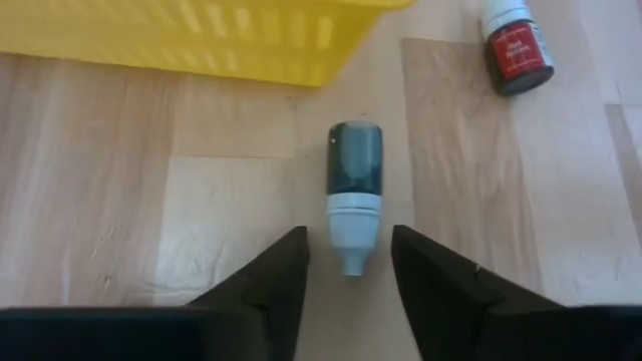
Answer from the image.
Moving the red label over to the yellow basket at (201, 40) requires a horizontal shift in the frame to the left.
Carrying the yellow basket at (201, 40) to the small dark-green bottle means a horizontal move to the right in the frame.
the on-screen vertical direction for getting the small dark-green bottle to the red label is up
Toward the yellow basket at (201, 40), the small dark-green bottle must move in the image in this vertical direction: up.
